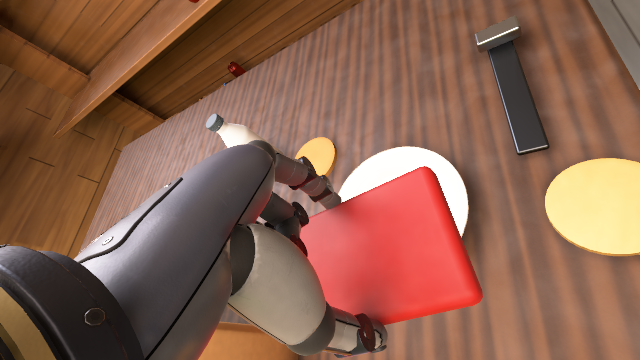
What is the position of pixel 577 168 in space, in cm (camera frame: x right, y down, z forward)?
(24.7, -1.1, 29.3)

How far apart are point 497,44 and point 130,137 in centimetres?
198.0

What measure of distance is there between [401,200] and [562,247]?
20.9 cm

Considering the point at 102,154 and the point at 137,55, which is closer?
the point at 137,55

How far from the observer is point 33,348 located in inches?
1.90

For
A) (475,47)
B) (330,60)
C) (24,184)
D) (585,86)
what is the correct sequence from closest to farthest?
(585,86), (475,47), (330,60), (24,184)

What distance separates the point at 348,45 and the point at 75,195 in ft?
5.329

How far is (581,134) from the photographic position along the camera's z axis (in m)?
0.312

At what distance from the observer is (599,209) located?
0.270 metres

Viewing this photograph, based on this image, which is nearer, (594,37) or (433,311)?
(433,311)

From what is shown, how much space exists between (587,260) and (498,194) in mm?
94

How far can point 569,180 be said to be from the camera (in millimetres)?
292

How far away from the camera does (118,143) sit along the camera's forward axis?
5.788 ft

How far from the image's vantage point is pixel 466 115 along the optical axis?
396 millimetres

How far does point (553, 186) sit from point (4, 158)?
6.379ft

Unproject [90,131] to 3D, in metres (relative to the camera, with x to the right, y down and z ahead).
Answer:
(-1.247, -0.264, 1.660)

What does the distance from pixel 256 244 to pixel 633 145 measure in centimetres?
36.7

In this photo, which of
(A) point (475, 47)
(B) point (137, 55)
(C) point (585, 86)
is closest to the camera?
(C) point (585, 86)

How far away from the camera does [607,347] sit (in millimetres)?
241

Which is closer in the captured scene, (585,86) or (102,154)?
(585,86)

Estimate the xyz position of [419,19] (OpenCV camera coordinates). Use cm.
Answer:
(17.0, -27.4, 52.2)

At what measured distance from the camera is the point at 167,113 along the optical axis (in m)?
1.834

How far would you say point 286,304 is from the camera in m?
0.100
